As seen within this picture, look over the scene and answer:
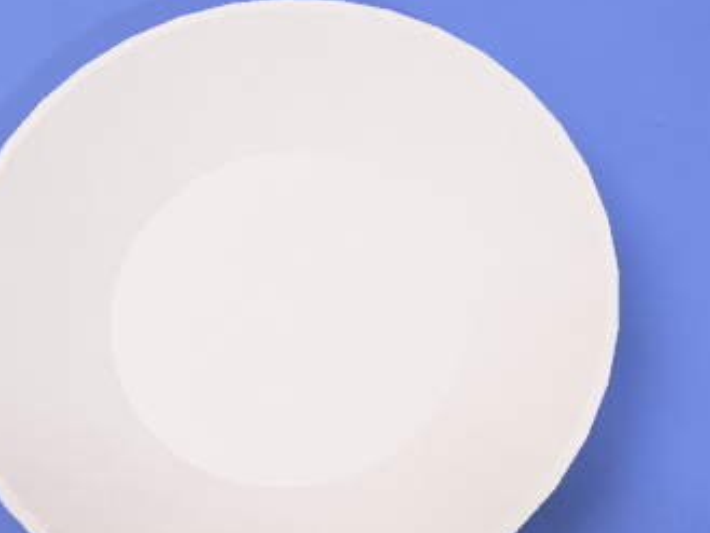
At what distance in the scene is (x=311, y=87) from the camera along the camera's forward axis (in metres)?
0.349

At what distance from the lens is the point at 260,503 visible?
0.313 m

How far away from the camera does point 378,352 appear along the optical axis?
1.076 ft

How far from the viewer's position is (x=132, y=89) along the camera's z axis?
34.4 cm

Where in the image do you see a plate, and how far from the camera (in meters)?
(281, 313), 0.333 meters
